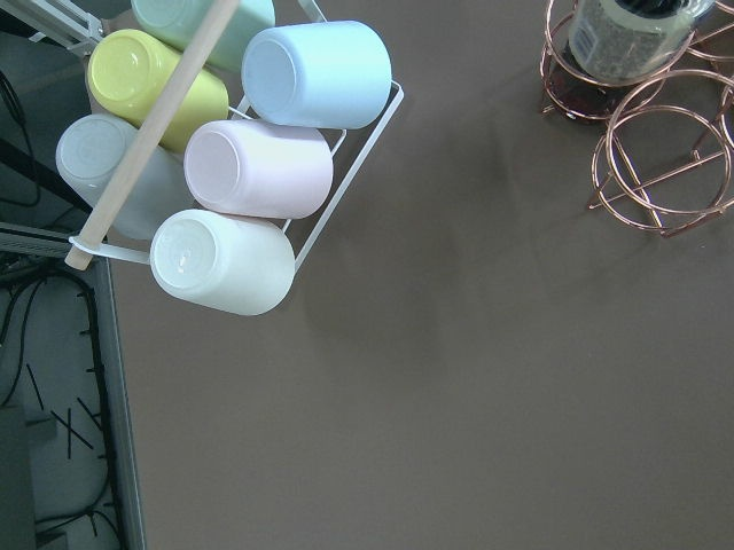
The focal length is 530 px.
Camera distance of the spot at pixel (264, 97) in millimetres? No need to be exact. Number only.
338
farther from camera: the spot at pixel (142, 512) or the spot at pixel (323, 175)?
spot at pixel (142, 512)
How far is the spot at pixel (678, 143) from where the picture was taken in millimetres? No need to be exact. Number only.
414
